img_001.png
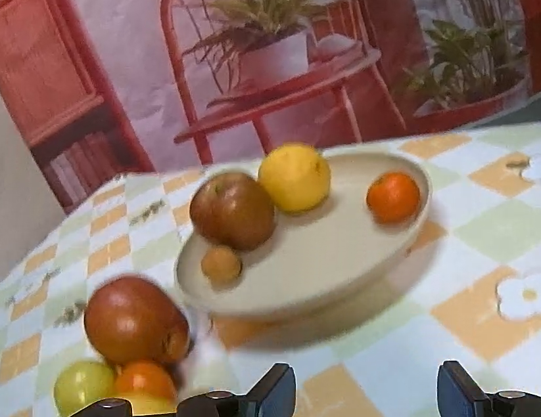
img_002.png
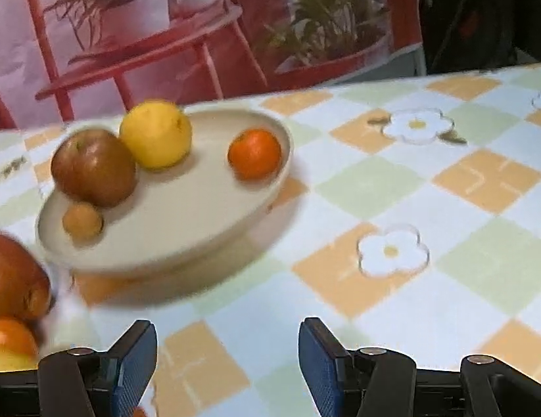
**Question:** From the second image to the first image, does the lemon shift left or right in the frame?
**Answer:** right

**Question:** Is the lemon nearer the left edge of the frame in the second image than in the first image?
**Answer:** yes

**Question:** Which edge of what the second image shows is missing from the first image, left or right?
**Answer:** right

